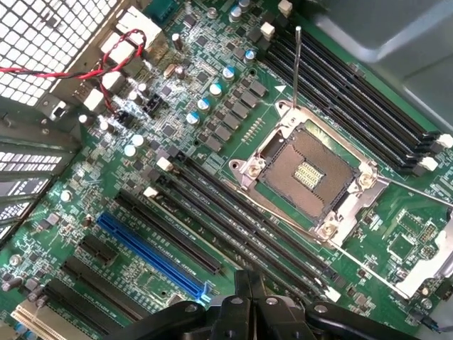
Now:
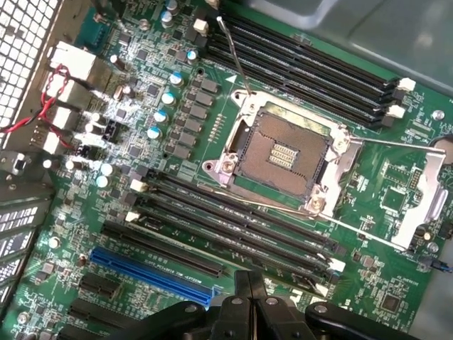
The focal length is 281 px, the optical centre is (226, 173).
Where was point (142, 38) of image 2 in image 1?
[206, 25]
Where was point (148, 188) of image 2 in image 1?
[172, 169]
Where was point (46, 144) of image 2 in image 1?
[87, 99]
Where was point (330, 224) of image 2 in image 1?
[334, 253]
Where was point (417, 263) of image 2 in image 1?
[406, 314]
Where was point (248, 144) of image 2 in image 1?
[279, 154]
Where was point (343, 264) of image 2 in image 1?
[339, 295]
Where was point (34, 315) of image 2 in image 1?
[26, 260]
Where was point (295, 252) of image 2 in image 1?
[293, 271]
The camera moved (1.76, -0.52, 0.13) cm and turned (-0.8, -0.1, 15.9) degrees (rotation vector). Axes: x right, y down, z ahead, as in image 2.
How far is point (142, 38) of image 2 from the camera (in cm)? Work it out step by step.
Same point in image 1: (206, 25)
Lens distortion: small
Without the rotation = (206, 25) rotated by (0.8, 0.1, -15.9) degrees = (166, 31)
Parallax in x = 166 - 142 = 24 px
Pixels from centre = 166 - 226 = -60 px
Depth = (focal length * move right - pixels from centre * move ahead) / parallax = (281 * 1.76 - (-60) * 0.13) / 24 = (494.56 - (-7.8)) / 24 = 502.36 / 24 = 20.9 cm
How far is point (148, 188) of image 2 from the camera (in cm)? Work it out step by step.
Same point in image 1: (172, 169)
Lens distortion: small
Without the rotation = (172, 169) rotated by (0.8, 0.1, -15.9) degrees = (173, 180)
Parallax in x = 173 - 148 = 25 px
Pixels from centre = 173 - 226 = -53 px
Depth = (focal length * move right - pixels from centre * move ahead) / parallax = (281 * 1.76 - (-53) * 0.13) / 25 = (494.56 - (-6.89)) / 25 = 501.45 / 25 = 20.1 cm
